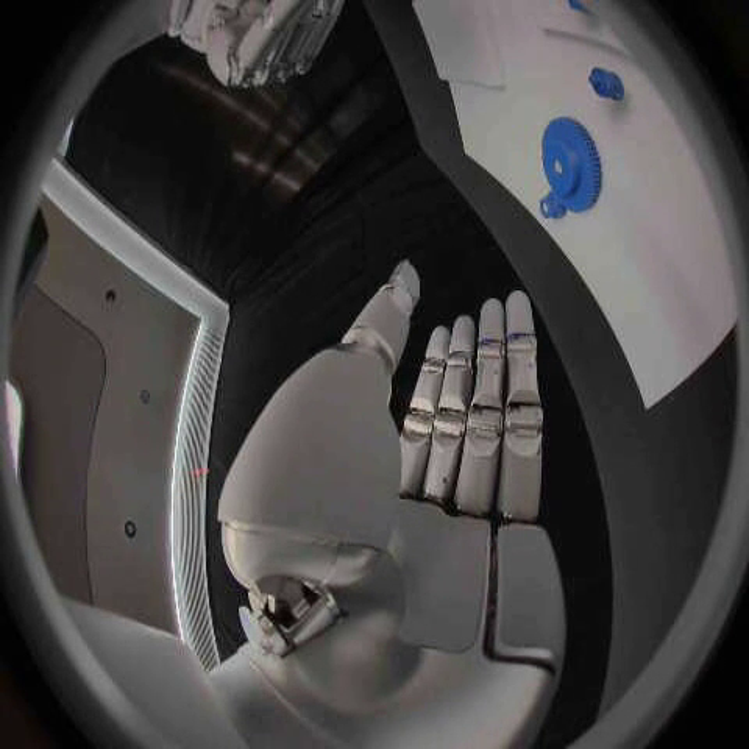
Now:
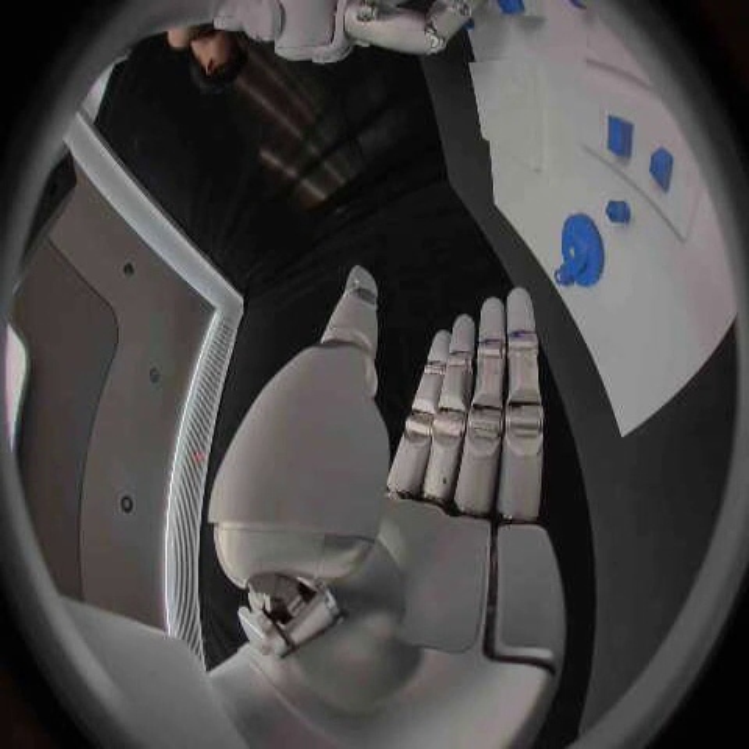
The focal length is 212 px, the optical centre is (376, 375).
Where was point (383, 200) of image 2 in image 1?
[358, 182]
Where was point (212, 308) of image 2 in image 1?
[198, 319]
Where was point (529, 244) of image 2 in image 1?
[508, 184]
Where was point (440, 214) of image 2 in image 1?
[418, 187]
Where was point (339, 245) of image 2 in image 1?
[318, 235]
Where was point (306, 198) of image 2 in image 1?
[281, 192]
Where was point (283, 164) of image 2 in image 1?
[253, 161]
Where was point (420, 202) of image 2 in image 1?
[397, 178]
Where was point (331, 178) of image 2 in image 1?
[305, 167]
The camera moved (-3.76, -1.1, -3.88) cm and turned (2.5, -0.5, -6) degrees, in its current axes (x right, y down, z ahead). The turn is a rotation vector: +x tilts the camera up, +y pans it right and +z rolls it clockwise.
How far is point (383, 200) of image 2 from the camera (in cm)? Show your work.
Match in image 1: (358, 182)
Lens distortion: too large to triangulate
Depth by eye ≈ 107.9 cm
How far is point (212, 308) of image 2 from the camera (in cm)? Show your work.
Match in image 1: (198, 319)
Lens distortion: too large to triangulate
Depth by eye ≈ 135.8 cm
